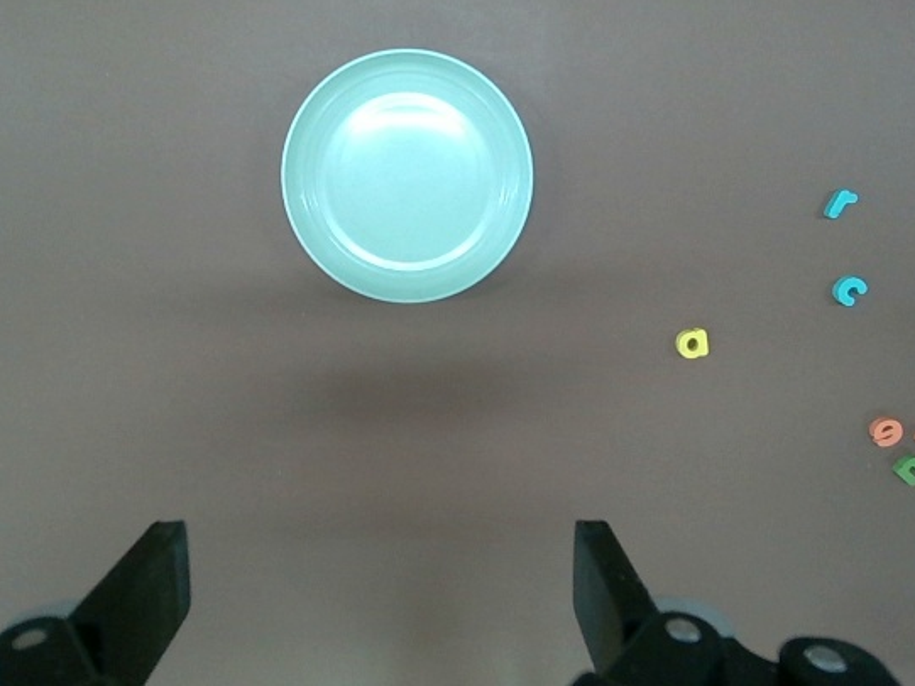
**Question:** wrist view, how much up or down to line the jaws with the green plate at (406, 166)?
**Answer:** Up by 12.8 cm

**Question:** By how much should the gripper move forward to bring its tips level with the green plate at (406, 166)?
**Answer:** ~37.6 cm

